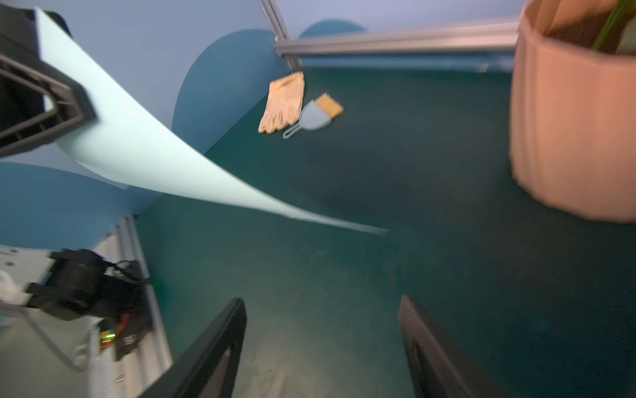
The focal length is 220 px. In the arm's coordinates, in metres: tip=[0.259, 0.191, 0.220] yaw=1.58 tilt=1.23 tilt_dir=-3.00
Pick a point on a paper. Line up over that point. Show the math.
Paper: pixel (127, 147)
Going straight down, the gripper lands at: (389, 374)
Error right in the picture ≈ -0.101 m
Error up in the picture ≈ 0.081 m
Picture right, in the arm's axes = (cos(yaw), sin(yaw)) = (cos(1.58), sin(1.58)) = (-0.009, 1.000)
Picture up, in the arm's axes = (-sin(yaw), cos(yaw)) = (-1.000, -0.009)
Move = error right × picture right + error up × picture up = -0.101 × (-0.009, 1.000) + 0.081 × (-1.000, -0.009) = (-0.080, -0.102) m
Target = tip + move = (0.259, 0.191) + (-0.080, -0.102) = (0.179, 0.089) m
Distance to move = √((-0.080)² + (-0.102)²) = 0.130 m
Lined up before moving (within 0.02 m)? 0.130 ≥ 0.02, so no
